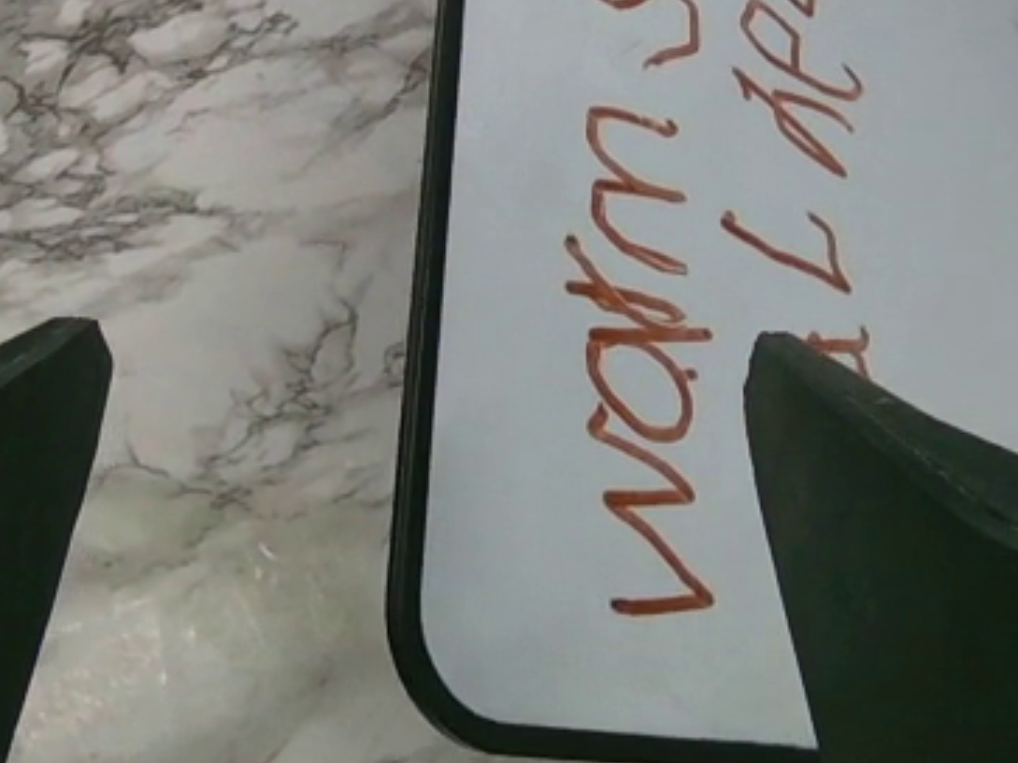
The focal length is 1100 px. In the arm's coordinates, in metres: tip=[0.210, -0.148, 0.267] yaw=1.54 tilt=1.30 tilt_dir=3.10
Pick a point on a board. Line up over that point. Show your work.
Board: pixel (767, 79)
Where the gripper would land: (417, 466)
Error right in the picture: about 0.099 m
Error up in the picture: about 0.124 m
Picture right, in the arm's axes = (cos(yaw), sin(yaw)) = (cos(1.54), sin(1.54)) = (0.031, 1.000)
Picture up, in the arm's axes = (-sin(yaw), cos(yaw)) = (-1.000, 0.031)
Move = error right * picture right + error up * picture up = 0.099 * (0.031, 1.000) + 0.124 * (-1.000, 0.031) = (-0.121, 0.103) m
New position = tip + move = (0.210, -0.148) + (-0.121, 0.103) = (0.089, -0.045) m
Distance to move = sqrt((-0.121)^2 + 0.103^2) = 0.159 m
Lined up to begin with (within 0.02 m)? 0.159 >= 0.02, so no
